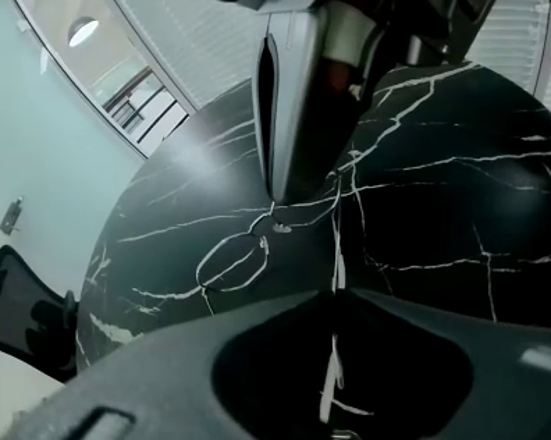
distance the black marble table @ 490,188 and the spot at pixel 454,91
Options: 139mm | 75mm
139mm

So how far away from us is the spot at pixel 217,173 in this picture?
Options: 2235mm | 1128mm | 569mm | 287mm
287mm

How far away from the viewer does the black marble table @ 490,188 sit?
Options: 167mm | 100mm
100mm

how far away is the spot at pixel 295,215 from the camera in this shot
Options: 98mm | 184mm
184mm

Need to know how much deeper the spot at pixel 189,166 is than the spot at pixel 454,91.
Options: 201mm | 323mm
201mm

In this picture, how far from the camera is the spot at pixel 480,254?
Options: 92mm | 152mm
92mm

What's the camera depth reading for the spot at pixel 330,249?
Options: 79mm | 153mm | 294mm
153mm

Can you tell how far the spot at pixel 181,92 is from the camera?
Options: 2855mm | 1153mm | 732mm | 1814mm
732mm

